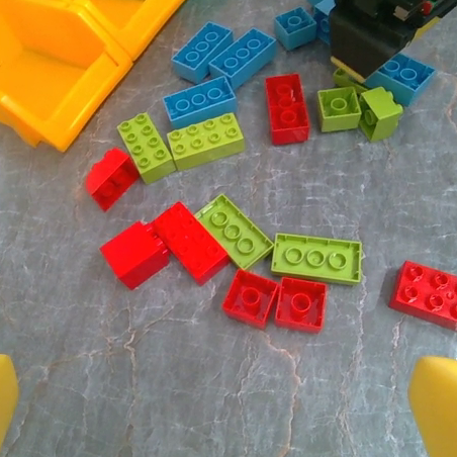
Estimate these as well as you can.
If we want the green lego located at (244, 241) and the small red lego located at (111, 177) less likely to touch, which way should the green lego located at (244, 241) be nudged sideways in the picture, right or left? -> right
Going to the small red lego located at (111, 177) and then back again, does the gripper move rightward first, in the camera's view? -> no
